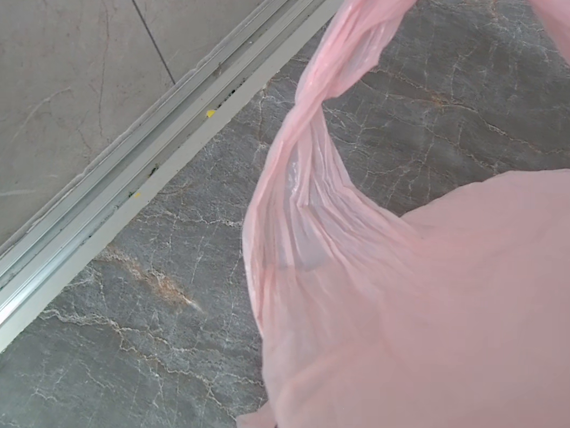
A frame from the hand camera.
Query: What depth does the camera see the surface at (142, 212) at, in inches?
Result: Around 9.2 in
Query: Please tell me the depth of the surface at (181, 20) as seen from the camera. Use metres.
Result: Around 0.285 m
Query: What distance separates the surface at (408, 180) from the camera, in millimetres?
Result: Around 228 mm
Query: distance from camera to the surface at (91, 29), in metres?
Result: Around 0.237 m
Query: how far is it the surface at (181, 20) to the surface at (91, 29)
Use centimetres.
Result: Around 7.2 cm
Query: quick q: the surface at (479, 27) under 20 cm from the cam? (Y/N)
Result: N
